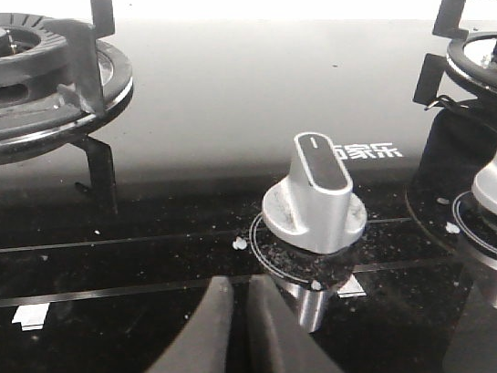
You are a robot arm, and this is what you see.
Prompt: Could you tell me the width of the silver knob at (x=311, y=209)?
Response: 3.9cm.

Prompt: Compute the depth of the silver knob at (x=311, y=209) in camera coordinates.
Response: 17.1cm.

